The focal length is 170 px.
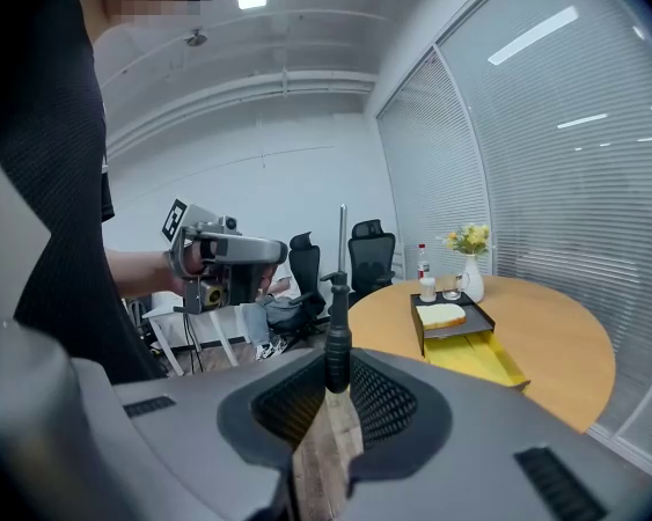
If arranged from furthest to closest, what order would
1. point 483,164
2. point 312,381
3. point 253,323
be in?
point 253,323, point 483,164, point 312,381

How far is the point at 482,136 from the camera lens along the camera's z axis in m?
0.663

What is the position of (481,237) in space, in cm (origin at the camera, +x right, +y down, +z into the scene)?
(58.9, -9.1, 52.3)

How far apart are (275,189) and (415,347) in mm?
1986

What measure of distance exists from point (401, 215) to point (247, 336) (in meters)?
2.306

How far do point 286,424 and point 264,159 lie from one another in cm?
229.0

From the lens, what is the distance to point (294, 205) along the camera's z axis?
6.320 feet

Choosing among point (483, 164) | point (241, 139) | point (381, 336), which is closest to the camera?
point (381, 336)

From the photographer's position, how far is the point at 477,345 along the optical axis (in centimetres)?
34.7

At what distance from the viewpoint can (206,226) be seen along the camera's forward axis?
0.699ft

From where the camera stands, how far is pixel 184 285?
206mm

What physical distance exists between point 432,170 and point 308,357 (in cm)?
156.6

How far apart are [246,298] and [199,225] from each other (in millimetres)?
118

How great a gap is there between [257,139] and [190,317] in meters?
2.340

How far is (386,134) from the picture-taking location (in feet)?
5.309

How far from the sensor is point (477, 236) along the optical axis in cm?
52.9

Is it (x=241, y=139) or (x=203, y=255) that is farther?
(x=241, y=139)

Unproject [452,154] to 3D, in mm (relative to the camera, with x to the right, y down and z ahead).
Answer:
(851, -742, 924)

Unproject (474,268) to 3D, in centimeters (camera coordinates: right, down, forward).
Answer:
(56.8, 2.7, 54.1)

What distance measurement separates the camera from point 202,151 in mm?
1749

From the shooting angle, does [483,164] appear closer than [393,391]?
No

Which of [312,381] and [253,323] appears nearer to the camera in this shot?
[312,381]

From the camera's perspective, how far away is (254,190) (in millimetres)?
1872
